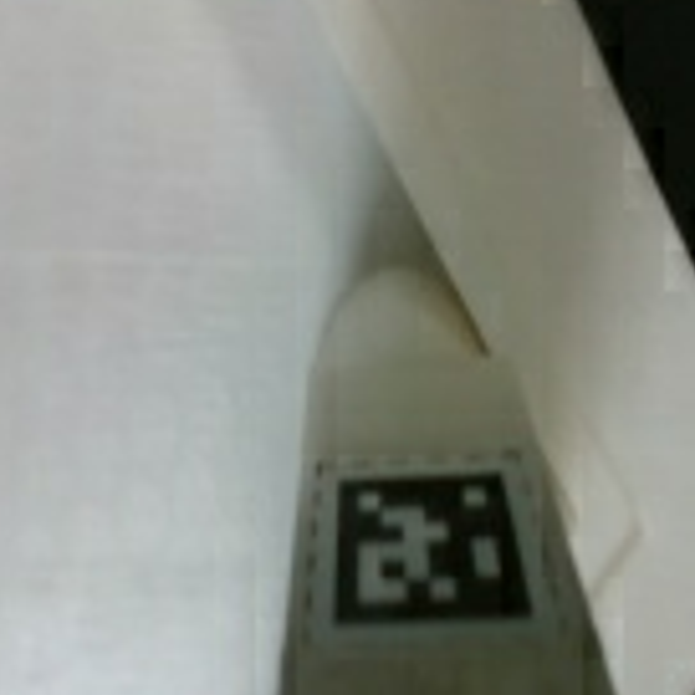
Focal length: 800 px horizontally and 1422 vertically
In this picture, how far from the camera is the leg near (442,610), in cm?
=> 7.3 centimetres
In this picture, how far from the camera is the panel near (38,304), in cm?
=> 14.3 centimetres
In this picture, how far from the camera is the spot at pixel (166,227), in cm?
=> 14.1 centimetres
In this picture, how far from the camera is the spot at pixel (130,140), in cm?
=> 13.8 centimetres
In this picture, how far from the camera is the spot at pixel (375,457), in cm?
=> 9.1 centimetres
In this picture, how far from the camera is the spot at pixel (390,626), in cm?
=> 7.2 centimetres
